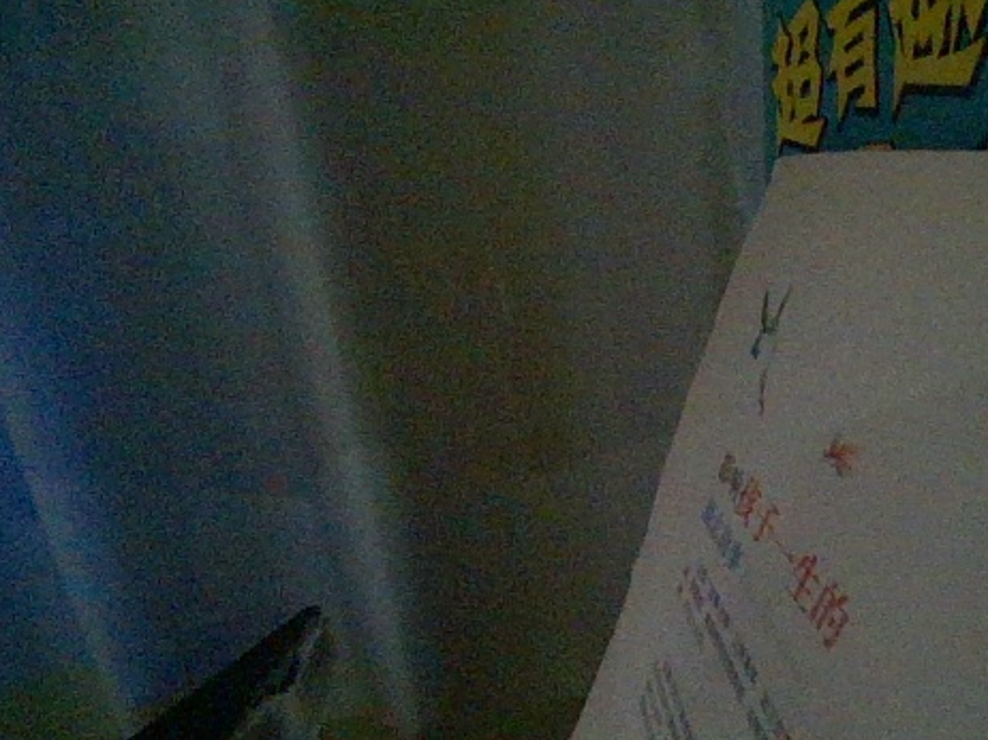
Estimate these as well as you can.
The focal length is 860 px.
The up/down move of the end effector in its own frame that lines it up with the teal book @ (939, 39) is 0.062 m up.
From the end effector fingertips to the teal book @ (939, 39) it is 0.091 m.
